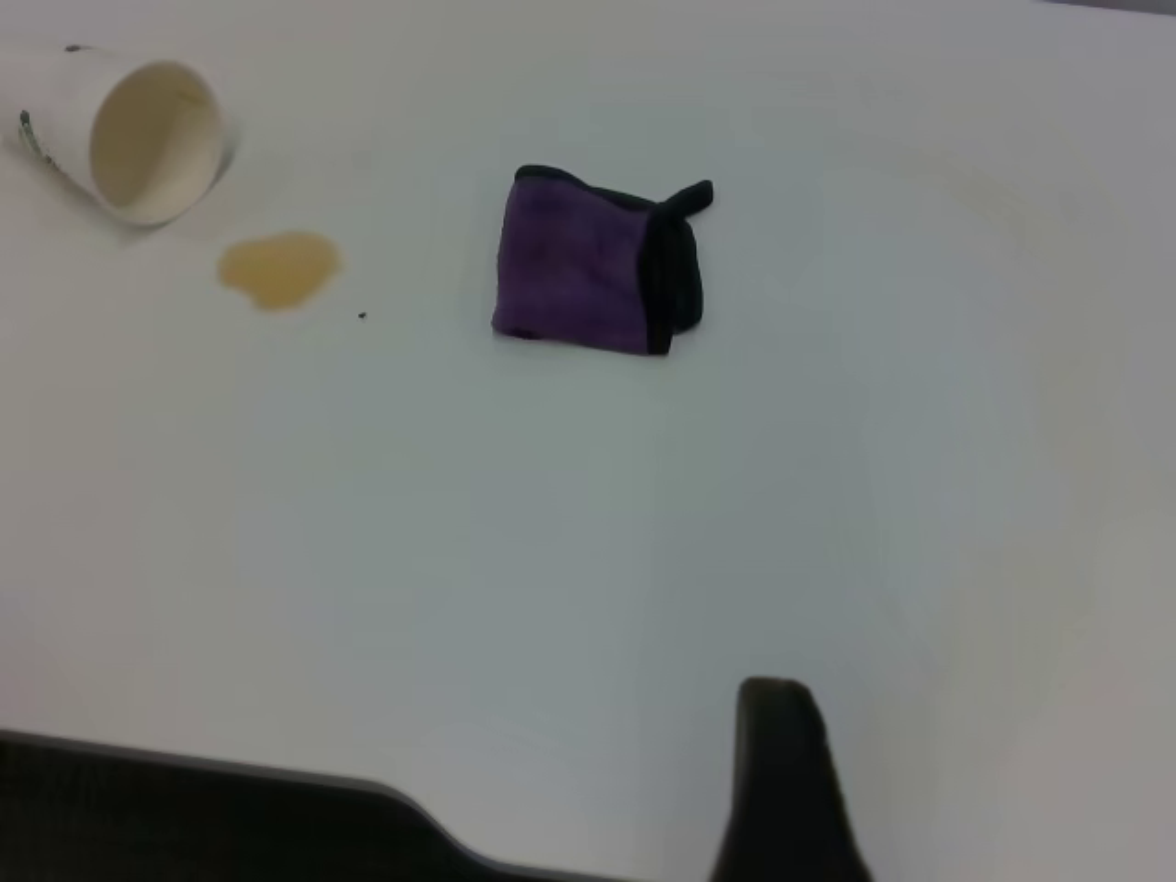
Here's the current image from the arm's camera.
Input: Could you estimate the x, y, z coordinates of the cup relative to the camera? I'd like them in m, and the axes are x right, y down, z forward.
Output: -0.243, -0.177, 0.617
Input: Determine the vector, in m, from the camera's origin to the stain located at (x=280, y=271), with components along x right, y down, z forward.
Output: -0.163, -0.098, 0.615
